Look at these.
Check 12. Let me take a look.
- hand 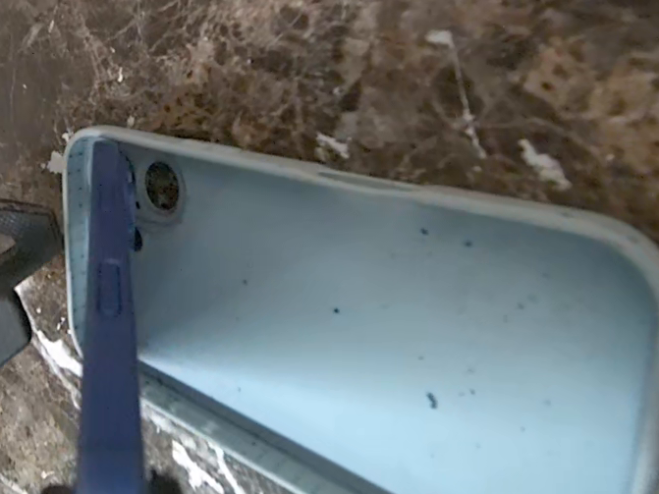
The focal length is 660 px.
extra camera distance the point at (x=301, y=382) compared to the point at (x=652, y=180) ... 4.1 cm
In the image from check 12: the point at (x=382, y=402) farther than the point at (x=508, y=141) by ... 2.3 cm
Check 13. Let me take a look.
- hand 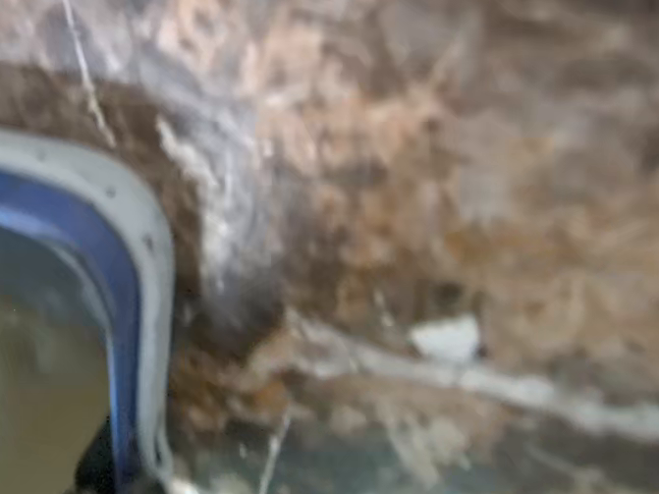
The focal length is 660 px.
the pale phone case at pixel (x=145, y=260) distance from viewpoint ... 8.1 cm
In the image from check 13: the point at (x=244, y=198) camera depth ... 8.1 cm
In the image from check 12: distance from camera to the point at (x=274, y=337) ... 17.4 cm
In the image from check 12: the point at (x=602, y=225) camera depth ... 13.5 cm
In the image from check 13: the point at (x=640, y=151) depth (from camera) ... 7.3 cm
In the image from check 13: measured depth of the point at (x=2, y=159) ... 7.4 cm
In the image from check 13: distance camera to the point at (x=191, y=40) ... 7.2 cm
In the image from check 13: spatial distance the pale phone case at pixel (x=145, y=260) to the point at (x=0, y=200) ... 1.9 cm
